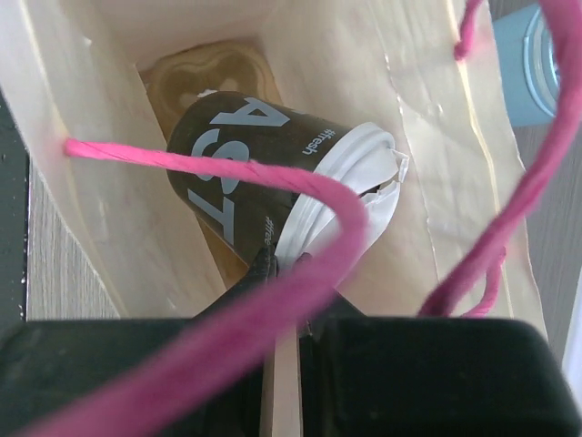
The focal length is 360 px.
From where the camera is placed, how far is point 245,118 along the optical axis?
0.158 metres

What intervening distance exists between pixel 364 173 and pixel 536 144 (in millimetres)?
445

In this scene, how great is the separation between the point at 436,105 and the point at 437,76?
0.014 m

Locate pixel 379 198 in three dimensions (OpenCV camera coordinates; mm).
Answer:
(39, -8, 158)

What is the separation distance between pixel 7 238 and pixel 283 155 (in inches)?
11.62

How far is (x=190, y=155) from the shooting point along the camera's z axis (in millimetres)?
163

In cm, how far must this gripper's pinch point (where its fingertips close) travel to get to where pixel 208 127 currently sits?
7.0

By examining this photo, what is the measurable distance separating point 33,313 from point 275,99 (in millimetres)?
290

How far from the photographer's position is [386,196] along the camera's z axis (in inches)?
6.33

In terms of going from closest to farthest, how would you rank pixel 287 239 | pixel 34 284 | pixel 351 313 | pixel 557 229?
pixel 351 313 < pixel 287 239 < pixel 34 284 < pixel 557 229

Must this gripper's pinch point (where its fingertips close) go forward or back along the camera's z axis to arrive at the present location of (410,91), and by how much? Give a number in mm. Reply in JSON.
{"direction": "forward", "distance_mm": 35}

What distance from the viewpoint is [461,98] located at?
167 mm

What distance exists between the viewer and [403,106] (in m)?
0.191

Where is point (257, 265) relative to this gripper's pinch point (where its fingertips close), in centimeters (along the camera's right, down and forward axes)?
(-0.9, -0.2, -2.6)

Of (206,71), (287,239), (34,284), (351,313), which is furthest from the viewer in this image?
(34,284)

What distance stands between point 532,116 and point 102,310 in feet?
1.409

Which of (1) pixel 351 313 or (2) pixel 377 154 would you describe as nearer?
(1) pixel 351 313

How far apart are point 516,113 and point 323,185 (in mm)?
276

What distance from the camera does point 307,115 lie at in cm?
15.8

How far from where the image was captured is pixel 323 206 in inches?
5.24

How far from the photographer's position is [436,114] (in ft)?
0.588

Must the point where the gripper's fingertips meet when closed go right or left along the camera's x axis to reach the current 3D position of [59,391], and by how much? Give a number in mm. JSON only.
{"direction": "left", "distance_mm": 17}

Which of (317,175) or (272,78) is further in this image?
(272,78)

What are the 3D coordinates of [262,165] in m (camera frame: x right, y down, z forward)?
(-0.012, -0.021, 0.141)

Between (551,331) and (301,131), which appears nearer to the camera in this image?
(301,131)

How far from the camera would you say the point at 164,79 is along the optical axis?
28.3 centimetres

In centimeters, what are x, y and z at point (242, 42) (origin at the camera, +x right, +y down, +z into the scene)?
(-4.2, -14.7, 29.6)
